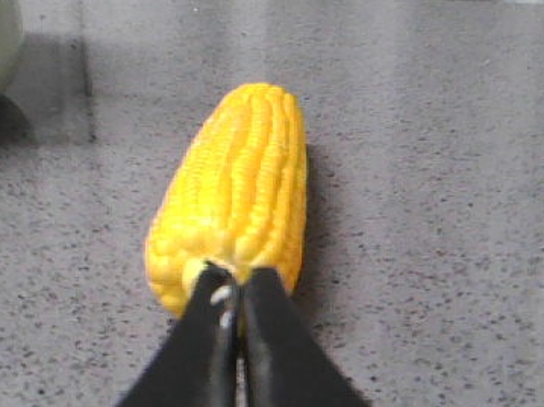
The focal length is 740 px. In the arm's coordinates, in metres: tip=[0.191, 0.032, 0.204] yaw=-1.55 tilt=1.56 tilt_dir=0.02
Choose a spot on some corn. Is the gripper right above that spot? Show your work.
Corn: at (231, 214)
Where the gripper would land: below the image
Error right in the image: about -0.002 m
Error up in the image: about 0.107 m
Image right, in the arm's axes = (cos(yaw), sin(yaw)) = (cos(-1.55), sin(-1.55)) = (0.021, -1.000)
Image up, in the arm's axes = (-sin(yaw), cos(yaw)) = (1.000, 0.021)
Move = error right * image right + error up * image up = -0.002 * (0.021, -1.000) + 0.107 * (1.000, 0.021) = (0.107, 0.004) m
New position = tip + move = (0.191, 0.032) + (0.107, 0.004) = (0.298, 0.036) m
Distance to move = sqrt(0.107^2 + 0.004^2) = 0.107 m
Lined up (within 0.02 m)? 0.107 >= 0.02, so no
